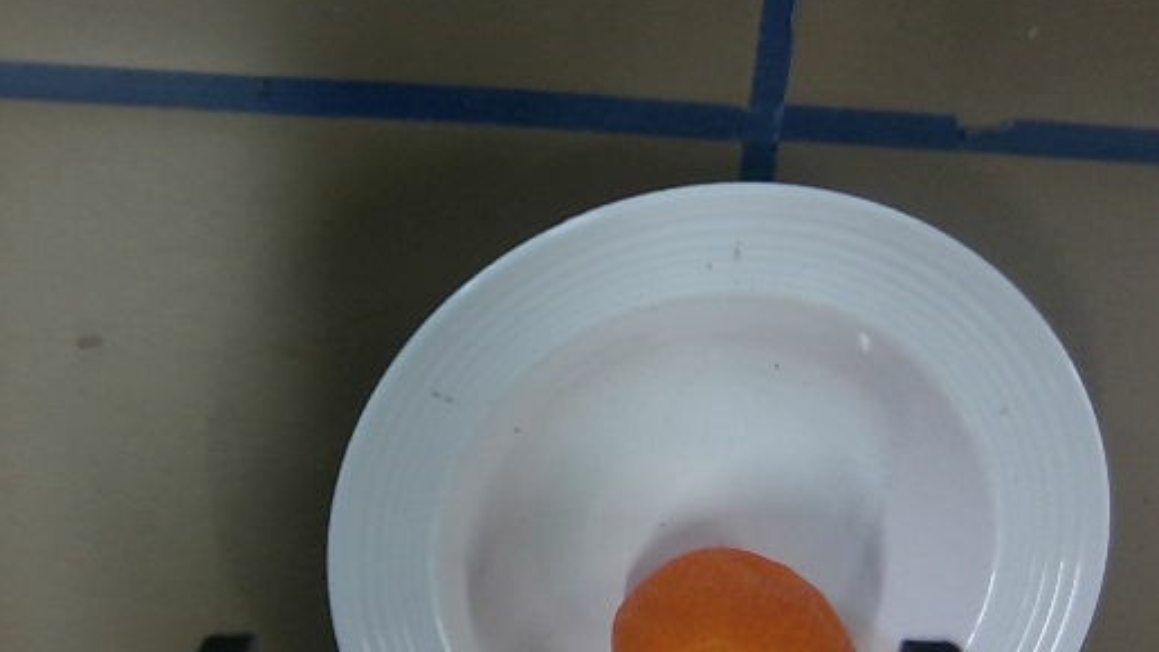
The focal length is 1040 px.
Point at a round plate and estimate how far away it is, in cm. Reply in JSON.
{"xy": [778, 372], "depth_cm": 30.2}
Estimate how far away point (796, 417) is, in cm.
31.0
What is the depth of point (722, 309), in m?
0.282
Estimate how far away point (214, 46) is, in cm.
28.3
